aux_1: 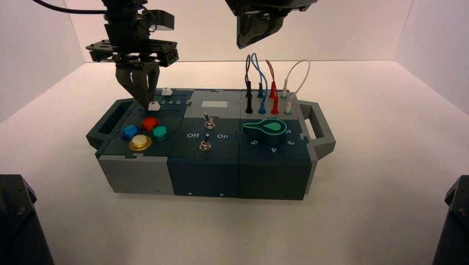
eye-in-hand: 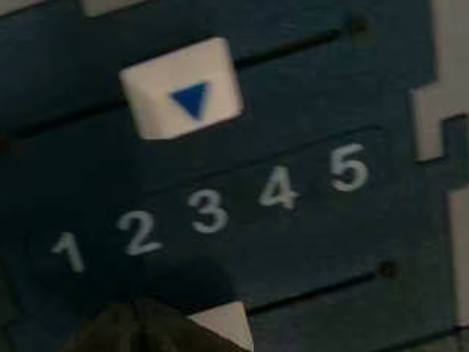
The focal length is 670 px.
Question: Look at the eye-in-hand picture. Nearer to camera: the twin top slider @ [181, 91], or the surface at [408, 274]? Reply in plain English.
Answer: The twin top slider @ [181, 91], by the look of it.

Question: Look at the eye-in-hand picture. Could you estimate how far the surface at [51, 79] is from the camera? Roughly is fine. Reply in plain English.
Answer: Maybe 120 mm.

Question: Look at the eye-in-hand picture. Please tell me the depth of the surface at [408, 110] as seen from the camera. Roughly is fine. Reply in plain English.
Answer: Its depth is about 142 mm.

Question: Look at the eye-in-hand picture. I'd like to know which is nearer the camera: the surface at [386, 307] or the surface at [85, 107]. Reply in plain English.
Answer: That would be the surface at [85, 107].

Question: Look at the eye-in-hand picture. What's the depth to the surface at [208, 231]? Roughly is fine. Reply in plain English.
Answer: Estimated at 141 mm.

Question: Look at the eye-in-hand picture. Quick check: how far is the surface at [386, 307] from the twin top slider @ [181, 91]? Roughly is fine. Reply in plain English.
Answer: About 77 mm, straight-line.

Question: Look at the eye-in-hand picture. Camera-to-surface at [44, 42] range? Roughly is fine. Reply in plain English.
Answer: Its depth is about 118 mm.

